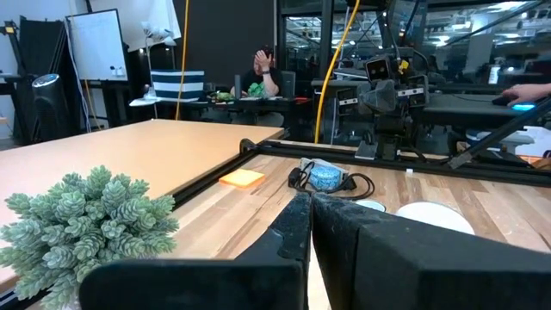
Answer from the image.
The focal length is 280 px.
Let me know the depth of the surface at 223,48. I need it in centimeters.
approximately 287.2 cm

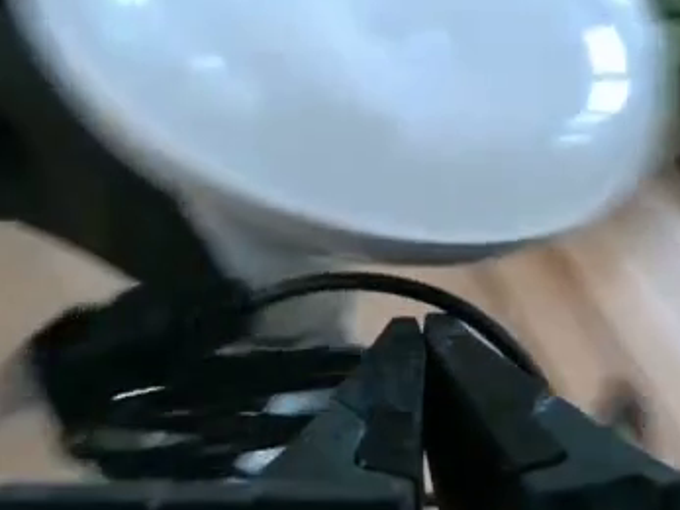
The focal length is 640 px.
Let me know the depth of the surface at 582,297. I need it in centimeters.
approximately 31.3 cm

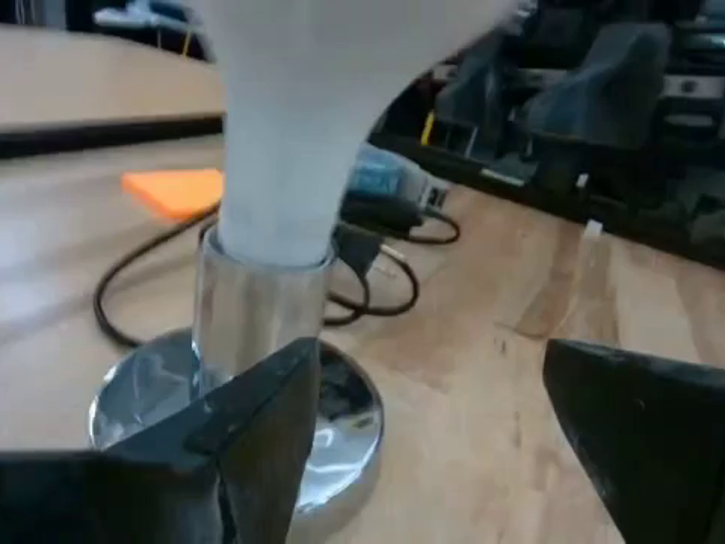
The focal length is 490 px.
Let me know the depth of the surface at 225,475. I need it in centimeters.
approximately 6.1 cm

